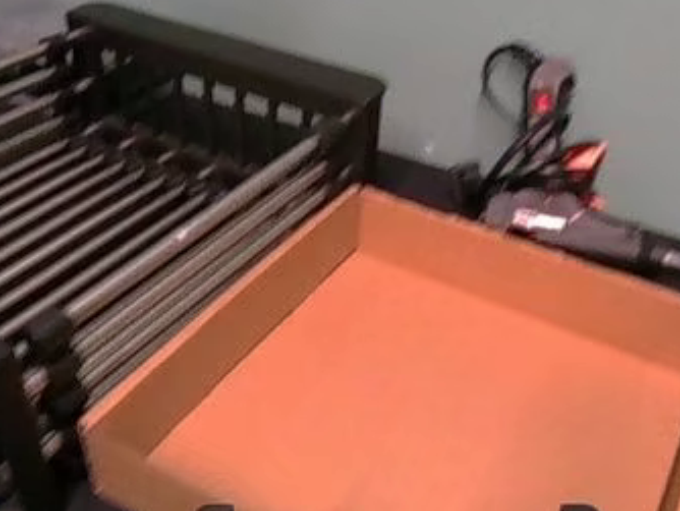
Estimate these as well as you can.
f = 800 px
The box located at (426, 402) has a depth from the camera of 354 millimeters.
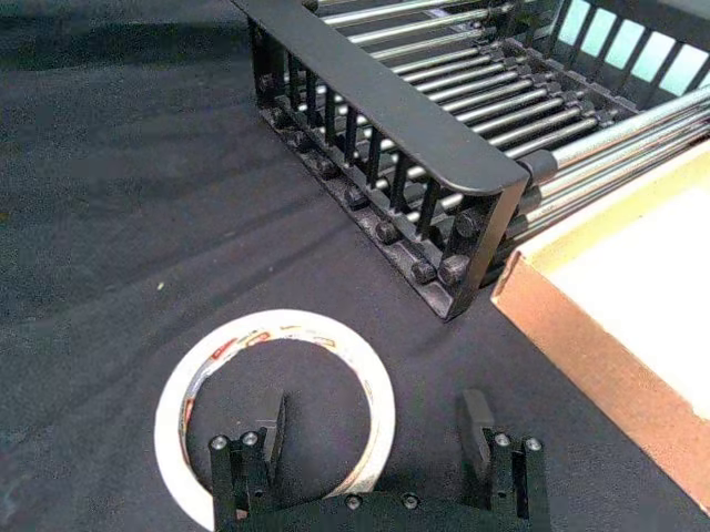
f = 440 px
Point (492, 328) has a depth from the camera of 213 millimeters.
